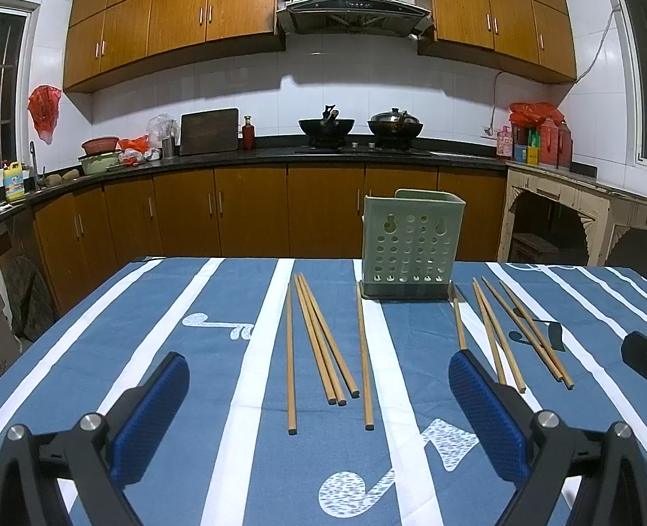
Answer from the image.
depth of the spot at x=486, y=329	1.2 ft
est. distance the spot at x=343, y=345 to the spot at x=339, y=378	0.2 ft
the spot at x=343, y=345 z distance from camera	1.1 ft
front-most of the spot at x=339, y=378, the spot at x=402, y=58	the spot at x=339, y=378
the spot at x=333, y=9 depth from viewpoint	4.2 ft
